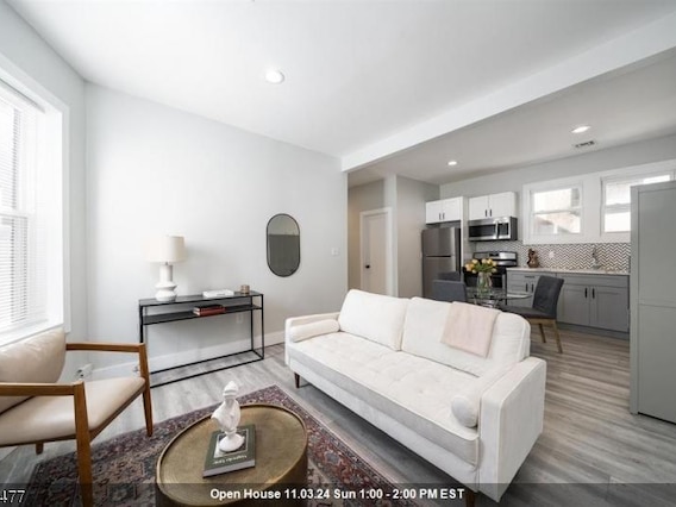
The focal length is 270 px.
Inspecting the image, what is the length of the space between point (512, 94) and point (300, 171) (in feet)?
8.55

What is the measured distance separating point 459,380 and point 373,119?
110 inches

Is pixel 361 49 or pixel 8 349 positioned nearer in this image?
pixel 8 349

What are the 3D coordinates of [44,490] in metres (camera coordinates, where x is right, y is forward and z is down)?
(-1.49, 1.38, 1.21)

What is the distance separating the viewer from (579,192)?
421 cm

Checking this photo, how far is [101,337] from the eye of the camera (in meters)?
2.51

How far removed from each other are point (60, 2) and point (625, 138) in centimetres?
592

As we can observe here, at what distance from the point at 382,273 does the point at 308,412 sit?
148 inches

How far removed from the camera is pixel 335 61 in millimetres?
2156

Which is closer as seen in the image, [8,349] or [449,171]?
[8,349]

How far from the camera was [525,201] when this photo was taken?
471 centimetres

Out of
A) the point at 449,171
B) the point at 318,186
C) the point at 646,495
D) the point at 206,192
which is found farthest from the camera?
the point at 449,171

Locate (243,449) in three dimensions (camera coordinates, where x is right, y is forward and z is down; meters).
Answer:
(-0.38, 1.10, 0.80)

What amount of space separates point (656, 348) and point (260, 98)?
3.88m

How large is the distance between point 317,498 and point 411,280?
4520 mm

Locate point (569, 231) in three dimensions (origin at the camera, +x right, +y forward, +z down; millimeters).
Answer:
(3775, 4324, -360)

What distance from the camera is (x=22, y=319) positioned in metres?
1.99

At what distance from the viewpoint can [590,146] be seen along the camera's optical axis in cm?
384

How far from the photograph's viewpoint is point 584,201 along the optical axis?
4116mm

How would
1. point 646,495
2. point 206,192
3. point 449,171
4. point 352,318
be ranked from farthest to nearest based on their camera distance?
point 449,171 > point 206,192 > point 352,318 > point 646,495

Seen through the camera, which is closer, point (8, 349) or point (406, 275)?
point (8, 349)

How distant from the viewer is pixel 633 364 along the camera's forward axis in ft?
6.56

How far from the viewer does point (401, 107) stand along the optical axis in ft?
9.38
